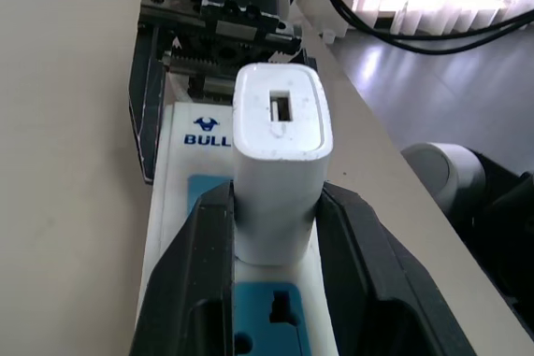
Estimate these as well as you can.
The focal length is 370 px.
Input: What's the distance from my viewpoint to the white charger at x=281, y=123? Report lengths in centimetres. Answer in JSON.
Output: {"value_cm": 8.8}
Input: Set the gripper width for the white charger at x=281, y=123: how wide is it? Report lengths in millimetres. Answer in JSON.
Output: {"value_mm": 21}
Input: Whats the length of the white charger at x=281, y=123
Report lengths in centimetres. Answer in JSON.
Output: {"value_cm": 5.8}
